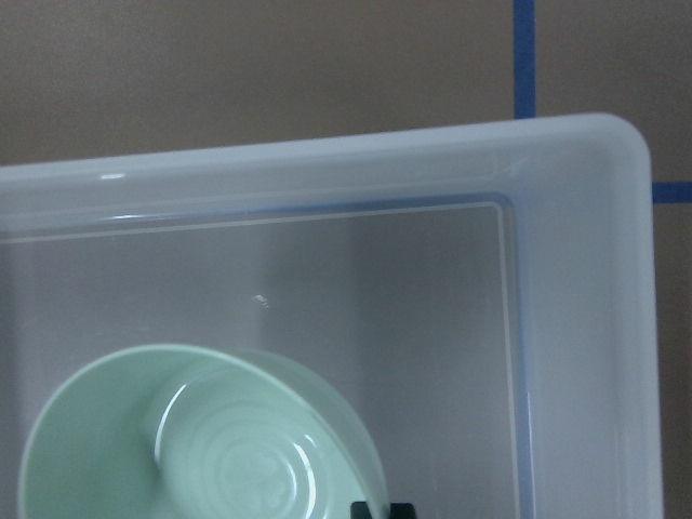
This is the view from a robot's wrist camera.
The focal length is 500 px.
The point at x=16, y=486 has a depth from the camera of 0.260 meters.
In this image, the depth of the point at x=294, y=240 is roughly 0.246 meters.
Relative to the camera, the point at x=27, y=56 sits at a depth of 0.251 meters.
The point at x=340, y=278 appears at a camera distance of 0.245 meters.
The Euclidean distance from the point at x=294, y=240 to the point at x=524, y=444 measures 0.147 meters.
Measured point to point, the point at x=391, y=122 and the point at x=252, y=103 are 0.069 meters apart.
